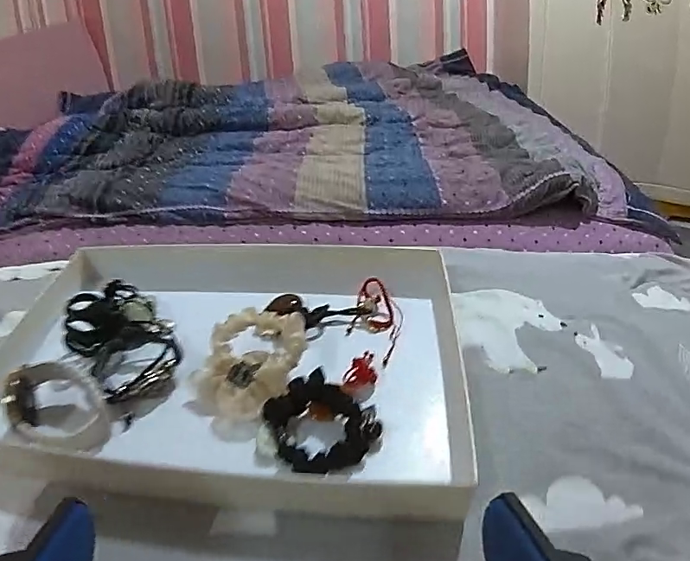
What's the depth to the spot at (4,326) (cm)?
41.1 cm
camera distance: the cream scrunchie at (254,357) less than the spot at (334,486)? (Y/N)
N
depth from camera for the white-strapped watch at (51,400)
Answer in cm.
33.4 cm
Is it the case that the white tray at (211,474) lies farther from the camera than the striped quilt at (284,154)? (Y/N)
N
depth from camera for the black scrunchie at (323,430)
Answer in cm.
31.8 cm
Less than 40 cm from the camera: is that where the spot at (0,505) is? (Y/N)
Y
